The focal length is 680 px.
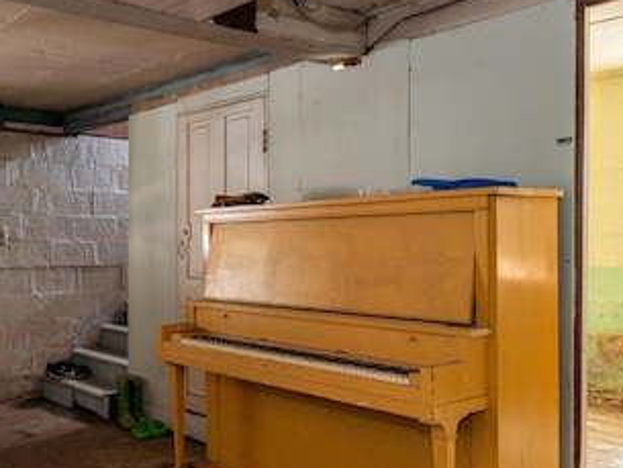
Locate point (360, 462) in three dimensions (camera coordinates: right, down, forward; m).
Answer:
(0.20, 0.98, 2.94)

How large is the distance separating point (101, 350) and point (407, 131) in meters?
3.57

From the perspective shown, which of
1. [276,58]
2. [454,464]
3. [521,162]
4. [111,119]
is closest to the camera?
[454,464]

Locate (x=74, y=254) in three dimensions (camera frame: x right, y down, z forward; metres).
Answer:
(-2.06, 0.17, 5.71)

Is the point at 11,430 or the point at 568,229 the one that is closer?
the point at 568,229

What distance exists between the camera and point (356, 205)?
2.95 m

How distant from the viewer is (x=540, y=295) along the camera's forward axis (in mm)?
2747

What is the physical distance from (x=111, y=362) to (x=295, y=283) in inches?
108

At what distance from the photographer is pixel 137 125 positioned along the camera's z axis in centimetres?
493

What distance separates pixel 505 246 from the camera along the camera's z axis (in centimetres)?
257

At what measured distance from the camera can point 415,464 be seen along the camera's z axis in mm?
2762

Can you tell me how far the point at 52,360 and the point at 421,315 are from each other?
156 inches

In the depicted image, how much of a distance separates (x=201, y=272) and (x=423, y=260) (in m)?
2.01

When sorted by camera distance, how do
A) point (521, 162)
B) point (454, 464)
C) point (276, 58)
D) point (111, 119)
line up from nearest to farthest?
point (454, 464), point (521, 162), point (276, 58), point (111, 119)

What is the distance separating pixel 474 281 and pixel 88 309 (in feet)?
13.6

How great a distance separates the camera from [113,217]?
6017 millimetres

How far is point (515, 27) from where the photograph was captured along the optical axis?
305 cm

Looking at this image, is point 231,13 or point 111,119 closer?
point 231,13

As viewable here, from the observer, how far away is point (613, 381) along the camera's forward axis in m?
5.29

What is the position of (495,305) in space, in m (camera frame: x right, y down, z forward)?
(0.63, 0.26, 2.54)

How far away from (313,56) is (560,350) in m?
1.70

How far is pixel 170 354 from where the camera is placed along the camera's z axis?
3359 millimetres

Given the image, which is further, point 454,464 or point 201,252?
point 201,252
